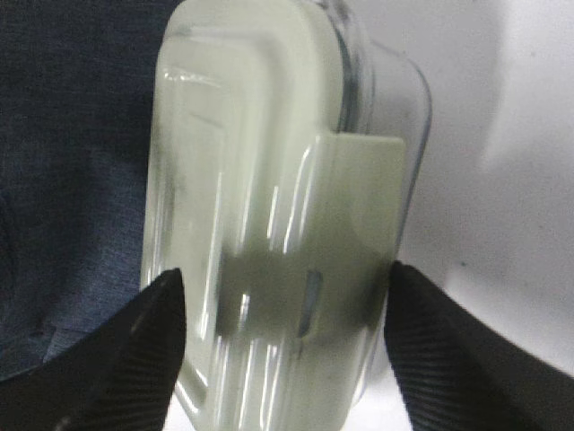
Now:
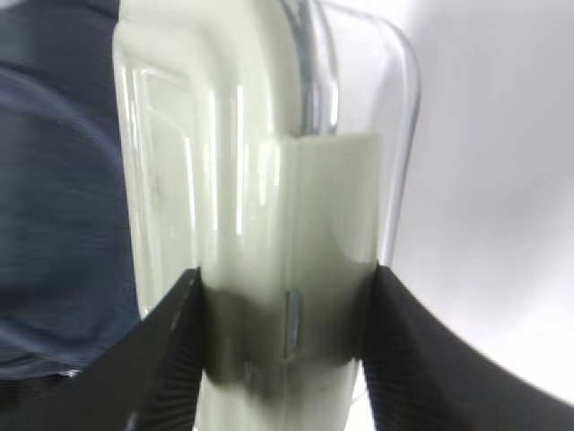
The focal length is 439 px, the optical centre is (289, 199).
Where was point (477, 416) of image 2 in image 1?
on the gripper
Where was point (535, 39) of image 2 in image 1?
out of view
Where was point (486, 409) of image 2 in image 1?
on the gripper
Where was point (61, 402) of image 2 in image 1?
on the gripper
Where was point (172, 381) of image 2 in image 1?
on the gripper
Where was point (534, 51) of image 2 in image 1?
out of view
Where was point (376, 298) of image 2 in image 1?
on the gripper
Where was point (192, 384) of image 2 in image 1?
on the gripper
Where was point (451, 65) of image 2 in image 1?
out of view
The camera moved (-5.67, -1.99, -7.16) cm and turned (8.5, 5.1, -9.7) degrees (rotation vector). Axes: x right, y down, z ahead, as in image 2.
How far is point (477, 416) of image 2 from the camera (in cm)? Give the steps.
Same point in image 1: it moves with the camera, so can't triangulate
Depth by eye ≈ 5.8 cm
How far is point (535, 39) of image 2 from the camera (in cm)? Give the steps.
Same point in image 1: out of view, so can't triangulate
Depth by eye ≈ 20.5 cm
